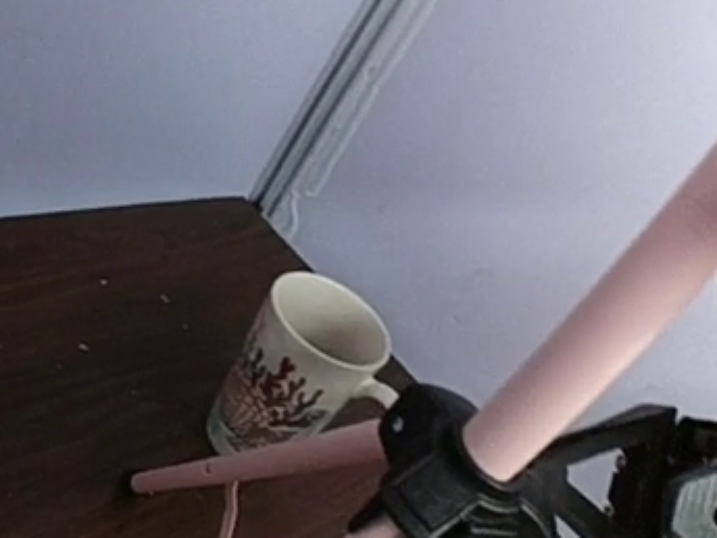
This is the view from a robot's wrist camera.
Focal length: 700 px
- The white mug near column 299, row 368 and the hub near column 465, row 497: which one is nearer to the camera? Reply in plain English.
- The hub is in front.
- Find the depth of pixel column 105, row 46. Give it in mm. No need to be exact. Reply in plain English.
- Its depth is about 546 mm.
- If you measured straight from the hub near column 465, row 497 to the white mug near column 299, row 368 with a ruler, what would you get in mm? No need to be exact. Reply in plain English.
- Just about 289 mm.
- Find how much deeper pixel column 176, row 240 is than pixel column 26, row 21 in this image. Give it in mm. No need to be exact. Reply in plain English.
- By about 225 mm.
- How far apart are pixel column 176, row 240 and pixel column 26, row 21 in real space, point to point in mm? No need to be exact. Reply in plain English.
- It's about 285 mm.
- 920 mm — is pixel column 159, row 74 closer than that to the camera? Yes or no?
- yes
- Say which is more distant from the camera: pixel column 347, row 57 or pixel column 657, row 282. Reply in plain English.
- Pixel column 347, row 57 is farther.
